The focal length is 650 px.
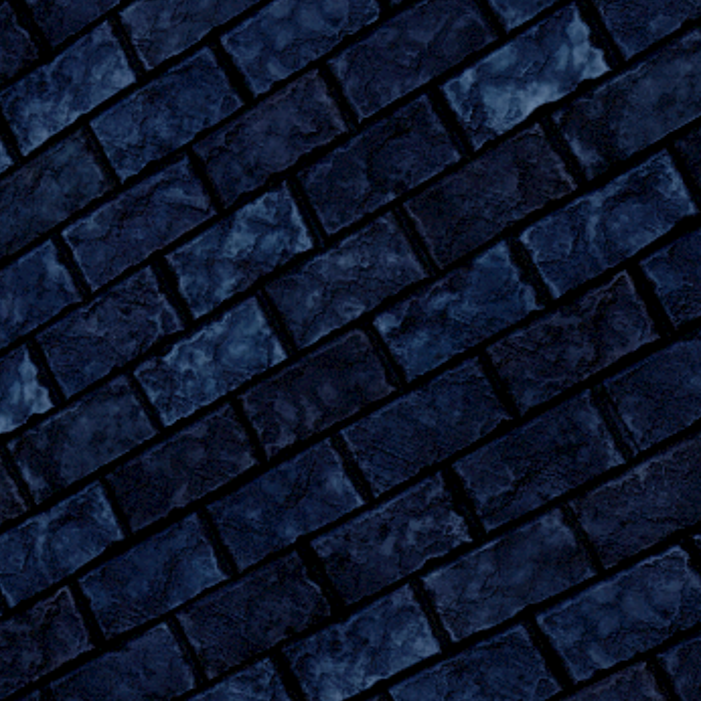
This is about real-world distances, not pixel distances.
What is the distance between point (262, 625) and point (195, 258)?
2.84 feet

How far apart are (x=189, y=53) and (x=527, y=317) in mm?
1005

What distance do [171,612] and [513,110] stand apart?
4.57 feet

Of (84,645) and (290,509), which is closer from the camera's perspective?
(290,509)

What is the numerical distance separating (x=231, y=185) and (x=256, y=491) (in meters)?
0.71

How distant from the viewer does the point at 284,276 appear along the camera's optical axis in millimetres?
1553

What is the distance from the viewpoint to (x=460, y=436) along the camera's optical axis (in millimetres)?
1407

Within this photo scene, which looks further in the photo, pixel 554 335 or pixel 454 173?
pixel 454 173

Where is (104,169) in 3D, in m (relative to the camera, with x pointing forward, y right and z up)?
(1.71, -0.56, 0.42)

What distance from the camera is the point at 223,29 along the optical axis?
1.63 m

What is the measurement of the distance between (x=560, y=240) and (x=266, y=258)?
670mm

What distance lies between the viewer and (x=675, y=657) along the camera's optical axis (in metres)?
1.24

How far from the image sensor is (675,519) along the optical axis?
4.12 feet

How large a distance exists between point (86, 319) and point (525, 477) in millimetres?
1108

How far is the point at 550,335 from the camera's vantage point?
1360 mm

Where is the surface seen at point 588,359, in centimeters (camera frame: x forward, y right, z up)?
(133, 52, -2)

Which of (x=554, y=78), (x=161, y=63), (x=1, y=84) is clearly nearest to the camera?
(x=554, y=78)

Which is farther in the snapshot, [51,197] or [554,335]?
[51,197]

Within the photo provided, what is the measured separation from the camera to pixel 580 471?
132 centimetres

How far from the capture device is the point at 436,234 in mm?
1450

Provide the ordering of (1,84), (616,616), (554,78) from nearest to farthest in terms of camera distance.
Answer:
(616,616), (554,78), (1,84)

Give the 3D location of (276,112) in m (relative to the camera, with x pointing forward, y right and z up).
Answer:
(1.58, -0.15, 0.54)

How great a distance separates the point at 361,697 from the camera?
1.44 m
